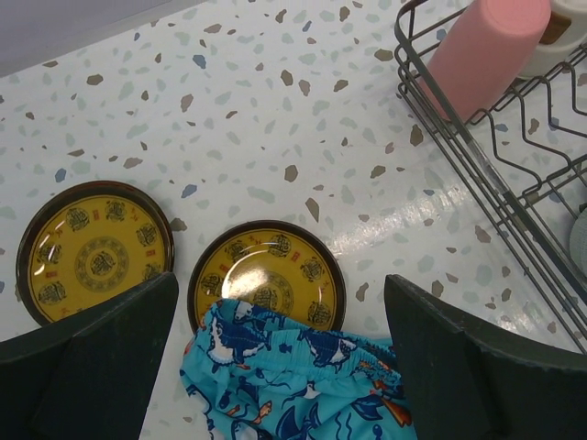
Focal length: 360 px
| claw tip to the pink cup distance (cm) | 24.9 |
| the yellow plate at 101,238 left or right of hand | left |
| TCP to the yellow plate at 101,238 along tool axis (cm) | 15.0 |
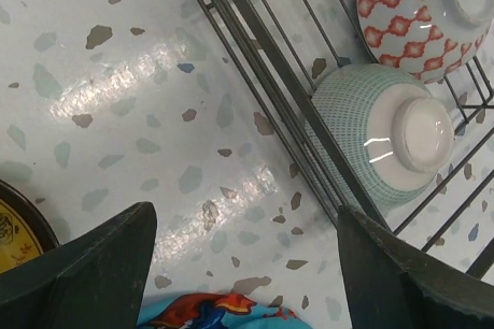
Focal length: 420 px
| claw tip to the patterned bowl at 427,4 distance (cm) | 21.6 |
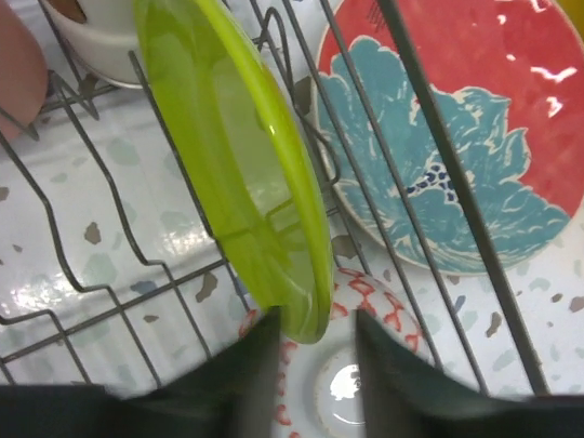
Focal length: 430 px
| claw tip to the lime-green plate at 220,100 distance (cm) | 8.5 |
